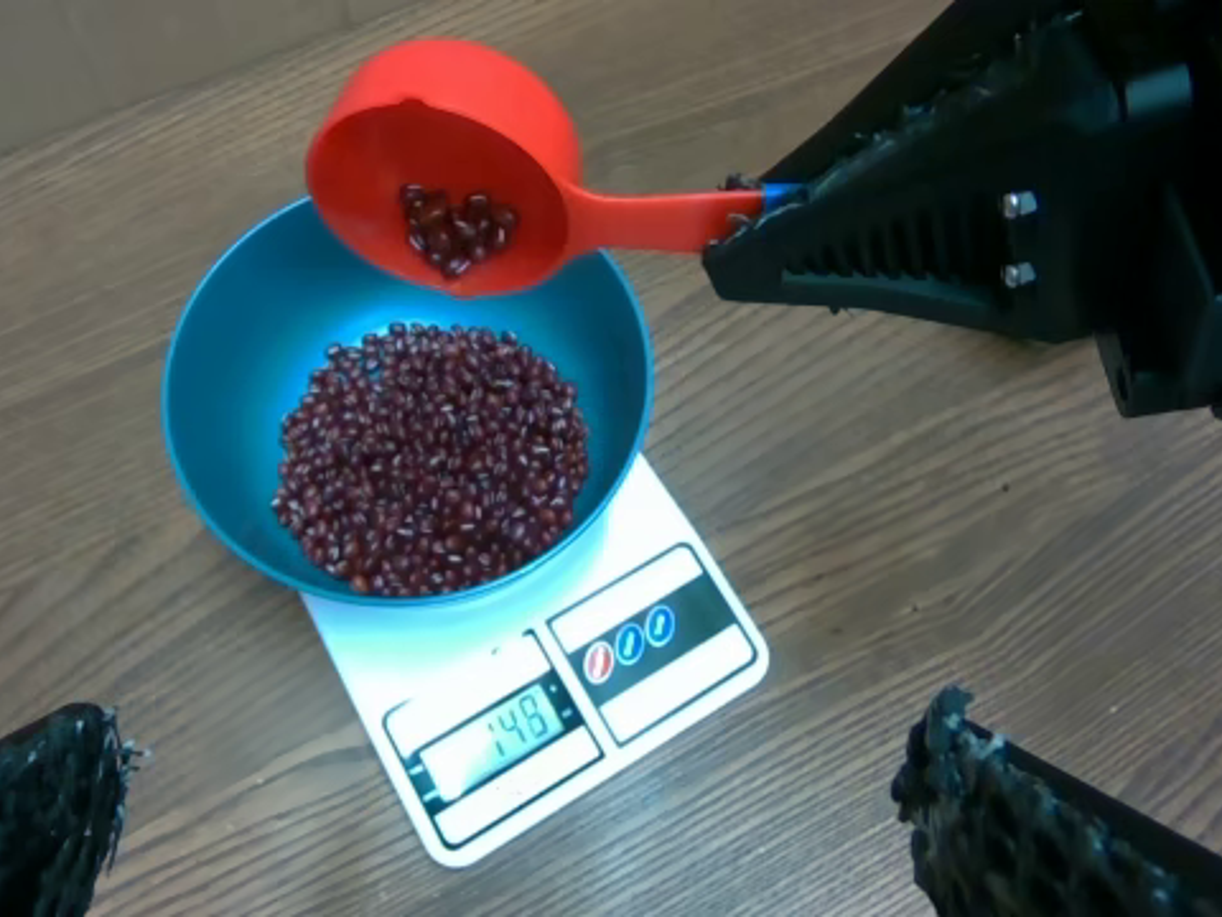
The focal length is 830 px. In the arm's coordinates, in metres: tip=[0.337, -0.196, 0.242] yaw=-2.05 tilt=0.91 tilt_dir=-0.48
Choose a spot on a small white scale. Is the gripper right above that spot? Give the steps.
Small white scale: pixel (574, 701)
Where the gripper would land: (517, 826)
Offset right in the picture ≈ 0.022 m
Offset up in the picture ≈ 0.044 m
Picture right, in the arm's axes = (cos(yaw), sin(yaw)) = (cos(-2.05), sin(-2.05)) = (-0.461, -0.887)
Picture up, in the arm's axes = (-sin(yaw), cos(yaw)) = (0.887, -0.461)
Move = offset right * picture right + offset up * picture up = 0.022 * (-0.461, -0.887) + 0.044 * (0.887, -0.461) = (0.029, -0.040) m
Goal = tip + move = (0.337, -0.196) + (0.029, -0.040) = (0.366, -0.236) m
Distance to move = sqrt(0.029^2 + (-0.040)^2) = 0.049 m
Lined up (within 0.02 m)? 0.049 >= 0.02, so no
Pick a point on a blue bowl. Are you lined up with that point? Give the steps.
Blue bowl: pixel (220, 411)
Where the gripper would land: (517, 826)
Offset right in the picture ≈ -0.111 m
Offset up in the picture ≈ 0.137 m
Picture right, in the arm's axes = (cos(yaw), sin(yaw)) = (cos(-2.05), sin(-2.05)) = (-0.461, -0.887)
Picture up, in the arm's axes = (-sin(yaw), cos(yaw)) = (0.887, -0.461)
Move = offset right * picture right + offset up * picture up = -0.111 * (-0.461, -0.887) + 0.137 * (0.887, -0.461) = (0.173, 0.035) m
Goal = tip + move = (0.337, -0.196) + (0.173, 0.035) = (0.510, -0.161) m
Distance to move = sqrt(0.173^2 + 0.035^2) = 0.177 m
Lined up (within 0.02 m)? 0.177 >= 0.02, so no
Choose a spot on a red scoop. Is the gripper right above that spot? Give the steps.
Red scoop: pixel (449, 179)
Where the gripper would land: (517, 826)
Offset right in the picture ≈ -0.017 m
Offset up in the picture ≈ 0.129 m
Picture right, in the arm's axes = (cos(yaw), sin(yaw)) = (cos(-2.05), sin(-2.05)) = (-0.461, -0.887)
Picture up, in the arm's axes = (-sin(yaw), cos(yaw)) = (0.887, -0.461)
Move = offset right * picture right + offset up * picture up = -0.017 * (-0.461, -0.887) + 0.129 * (0.887, -0.461) = (0.122, -0.044) m
Goal = tip + move = (0.337, -0.196) + (0.122, -0.044) = (0.459, -0.240) m
Distance to move = sqrt(0.122^2 + (-0.044)^2) = 0.130 m
Lined up (within 0.02 m)? 0.130 >= 0.02, so no
